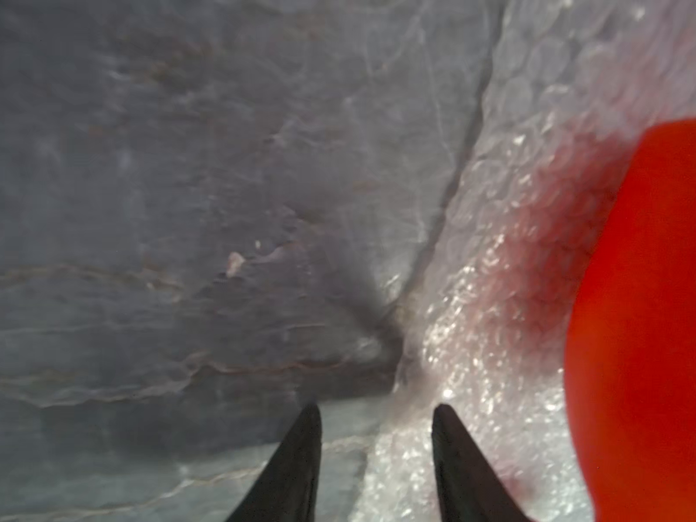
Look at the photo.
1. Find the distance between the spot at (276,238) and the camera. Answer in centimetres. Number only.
8
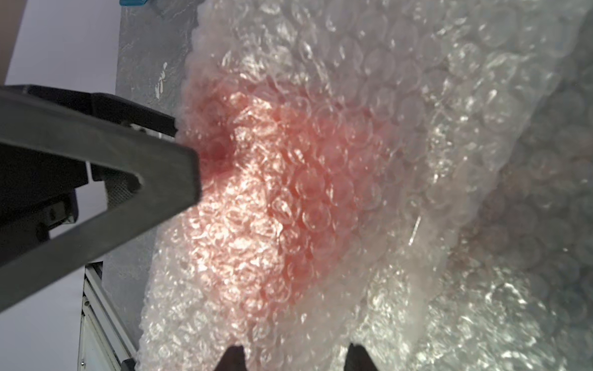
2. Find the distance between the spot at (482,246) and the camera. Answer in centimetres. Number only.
13
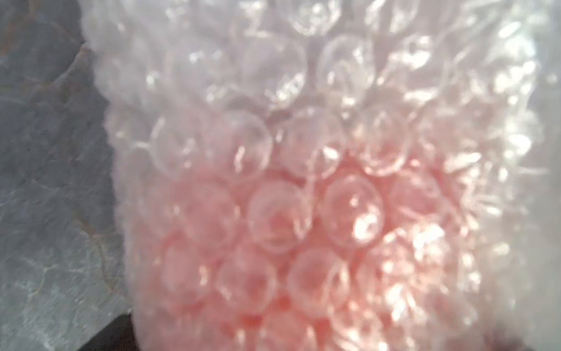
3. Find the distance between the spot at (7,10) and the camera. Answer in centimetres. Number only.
10
